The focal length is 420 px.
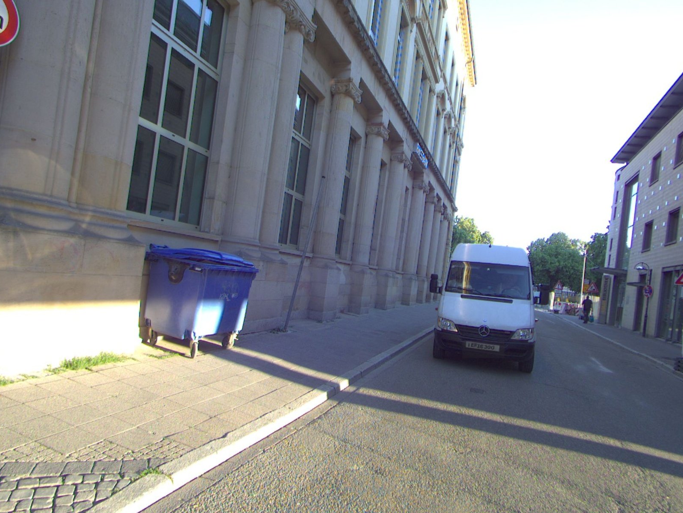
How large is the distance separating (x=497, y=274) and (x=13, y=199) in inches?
371

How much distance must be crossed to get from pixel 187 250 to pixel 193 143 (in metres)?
2.06

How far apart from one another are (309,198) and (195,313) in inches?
228

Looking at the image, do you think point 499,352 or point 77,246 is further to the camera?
point 499,352

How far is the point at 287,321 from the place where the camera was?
838 cm

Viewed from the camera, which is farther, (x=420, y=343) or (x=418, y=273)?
(x=418, y=273)

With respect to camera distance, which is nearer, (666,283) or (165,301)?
(165,301)

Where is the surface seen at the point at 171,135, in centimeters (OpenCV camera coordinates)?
(-256, -175, 646)

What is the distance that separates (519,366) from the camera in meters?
8.56

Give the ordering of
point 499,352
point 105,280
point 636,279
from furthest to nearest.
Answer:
point 636,279
point 499,352
point 105,280

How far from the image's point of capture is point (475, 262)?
29.2 ft

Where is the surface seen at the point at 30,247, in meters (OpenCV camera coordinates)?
(-2.85, -0.08, 3.91)

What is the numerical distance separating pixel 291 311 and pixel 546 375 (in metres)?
5.46

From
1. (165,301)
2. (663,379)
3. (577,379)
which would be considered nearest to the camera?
(165,301)

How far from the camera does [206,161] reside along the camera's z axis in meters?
7.31

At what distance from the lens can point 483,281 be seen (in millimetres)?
9632

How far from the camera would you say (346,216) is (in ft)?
44.3

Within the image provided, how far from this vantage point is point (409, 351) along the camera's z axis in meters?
9.18

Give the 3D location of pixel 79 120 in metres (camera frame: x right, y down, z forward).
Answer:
(-2.76, -1.37, 4.51)

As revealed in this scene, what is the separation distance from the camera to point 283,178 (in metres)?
8.22

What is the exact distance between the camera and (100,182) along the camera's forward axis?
4.68 meters

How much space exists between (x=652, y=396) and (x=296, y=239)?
800 centimetres

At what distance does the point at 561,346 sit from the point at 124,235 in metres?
12.6
